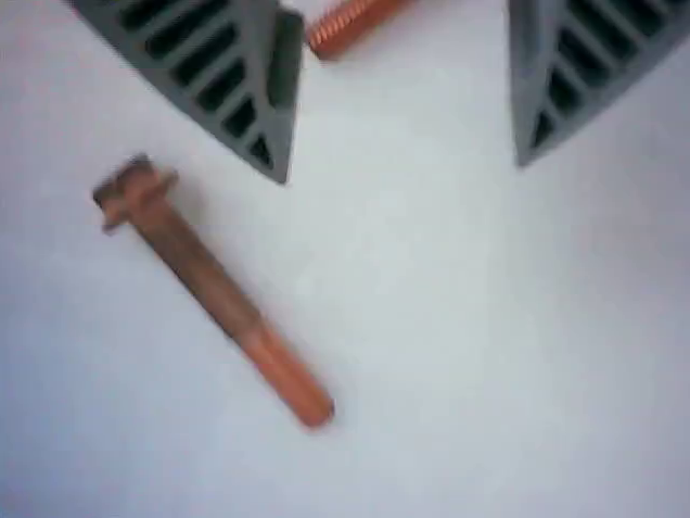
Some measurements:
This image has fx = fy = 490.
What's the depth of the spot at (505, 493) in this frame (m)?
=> 0.226 meters.
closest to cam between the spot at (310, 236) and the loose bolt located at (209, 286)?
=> The loose bolt located at (209, 286).
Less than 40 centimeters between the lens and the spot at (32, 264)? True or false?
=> True.
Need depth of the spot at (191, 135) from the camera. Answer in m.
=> 0.243 meters.
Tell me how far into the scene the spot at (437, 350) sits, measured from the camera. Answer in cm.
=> 23.5 centimeters.
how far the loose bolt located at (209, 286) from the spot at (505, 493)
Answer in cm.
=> 16.0 centimeters.
